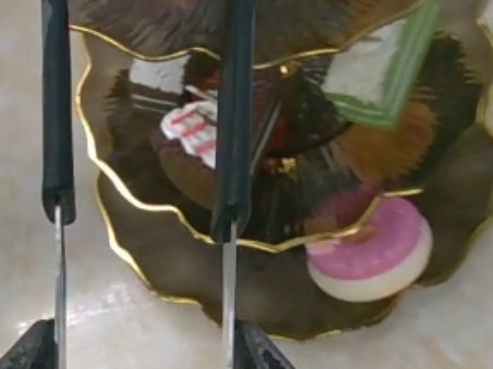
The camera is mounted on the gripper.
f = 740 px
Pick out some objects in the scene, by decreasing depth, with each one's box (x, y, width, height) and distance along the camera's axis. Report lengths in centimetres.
pink round cake: [306, 198, 125, 104], 39.4 cm
red and white candy: [159, 101, 58, 68], 33.4 cm

